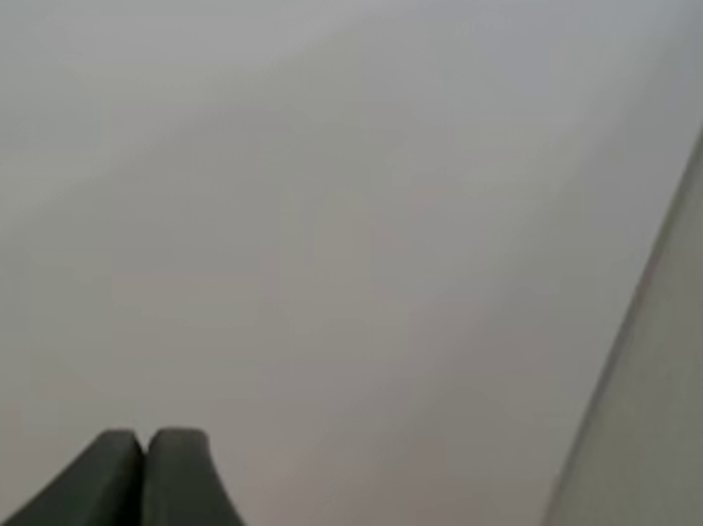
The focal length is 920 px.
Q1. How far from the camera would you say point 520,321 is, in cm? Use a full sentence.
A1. The distance from the camera to point 520,321 is 58.3 cm.

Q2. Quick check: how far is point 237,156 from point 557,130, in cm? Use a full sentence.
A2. Between point 237,156 and point 557,130, the distance is 17.9 cm.

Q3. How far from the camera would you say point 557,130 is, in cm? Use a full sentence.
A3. The depth of point 557,130 is 51.1 cm.

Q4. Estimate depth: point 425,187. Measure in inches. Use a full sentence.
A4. The z-distance from the camera to point 425,187 is 19.9 in.

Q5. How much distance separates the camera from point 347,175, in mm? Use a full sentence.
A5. Point 347,175 has a depth from the camera of 486 mm.

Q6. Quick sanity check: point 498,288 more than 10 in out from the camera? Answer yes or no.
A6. yes

